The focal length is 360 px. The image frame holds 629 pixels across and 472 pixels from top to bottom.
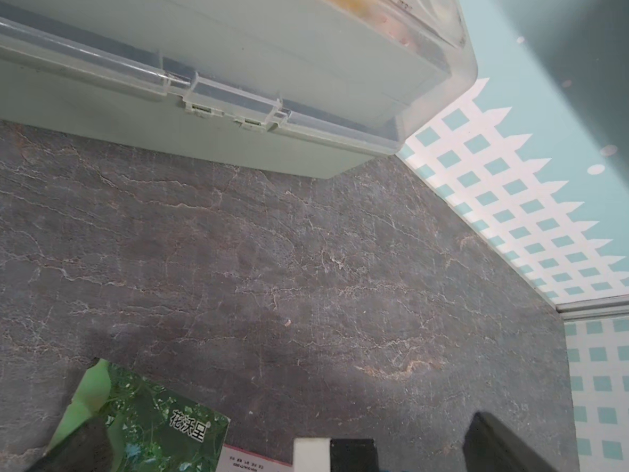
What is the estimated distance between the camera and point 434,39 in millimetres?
287

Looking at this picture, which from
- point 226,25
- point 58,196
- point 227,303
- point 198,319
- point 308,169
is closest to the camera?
point 226,25

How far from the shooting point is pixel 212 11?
0.725 ft

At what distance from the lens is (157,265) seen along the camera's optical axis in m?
0.309

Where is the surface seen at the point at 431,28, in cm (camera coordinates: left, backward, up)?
(-8.8, -28.3, 14.9)

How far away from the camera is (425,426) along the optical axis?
1.557 feet

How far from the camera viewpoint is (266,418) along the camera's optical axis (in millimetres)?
336

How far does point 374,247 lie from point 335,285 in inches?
3.87

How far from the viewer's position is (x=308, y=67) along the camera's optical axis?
0.935 ft

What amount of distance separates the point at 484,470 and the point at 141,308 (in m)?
0.275

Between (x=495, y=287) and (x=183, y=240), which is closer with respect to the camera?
(x=183, y=240)

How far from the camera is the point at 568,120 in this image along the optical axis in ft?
1.808

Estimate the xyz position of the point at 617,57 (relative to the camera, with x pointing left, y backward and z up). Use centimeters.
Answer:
(-37.3, -47.8, 20.8)

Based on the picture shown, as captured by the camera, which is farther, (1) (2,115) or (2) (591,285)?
(2) (591,285)

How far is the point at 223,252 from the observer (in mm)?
355

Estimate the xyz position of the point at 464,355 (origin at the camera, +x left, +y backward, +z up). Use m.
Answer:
(-0.230, -0.576, -0.174)

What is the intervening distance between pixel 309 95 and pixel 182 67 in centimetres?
11.1

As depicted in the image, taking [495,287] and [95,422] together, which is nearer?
[95,422]

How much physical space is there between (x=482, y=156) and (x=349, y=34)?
0.444m

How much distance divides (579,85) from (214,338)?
0.556m

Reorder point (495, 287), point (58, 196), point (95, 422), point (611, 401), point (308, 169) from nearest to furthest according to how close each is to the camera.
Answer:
point (95, 422) < point (58, 196) < point (308, 169) < point (495, 287) < point (611, 401)

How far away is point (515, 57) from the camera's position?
1.626ft

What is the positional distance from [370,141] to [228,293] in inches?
7.83
